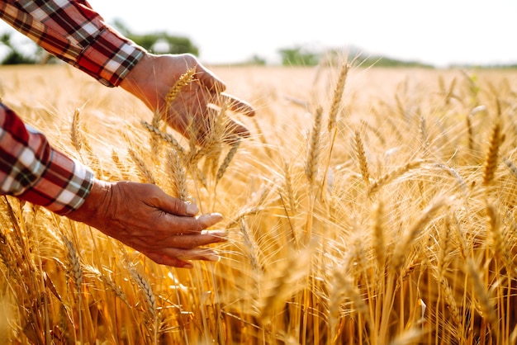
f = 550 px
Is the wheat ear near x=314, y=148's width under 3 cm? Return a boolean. True
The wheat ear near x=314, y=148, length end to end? 9.0 cm.
